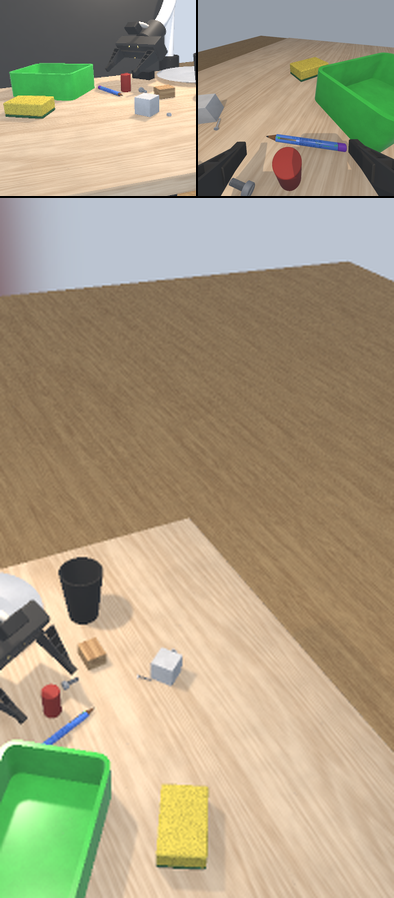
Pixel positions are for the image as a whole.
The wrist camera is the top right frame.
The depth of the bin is 15.0 centimeters.
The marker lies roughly 5.7 centimeters from the fingertips.
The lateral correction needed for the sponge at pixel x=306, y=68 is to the right.
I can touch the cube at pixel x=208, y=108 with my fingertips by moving 15.7 centimeters to the left, 2.0 centimeters up and 8.5 centimeters forward.
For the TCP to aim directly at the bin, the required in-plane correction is 8.0 centimeters to the right and 3.1 centimeters up.
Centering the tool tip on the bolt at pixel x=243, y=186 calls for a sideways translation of 6.2 centimeters to the left.
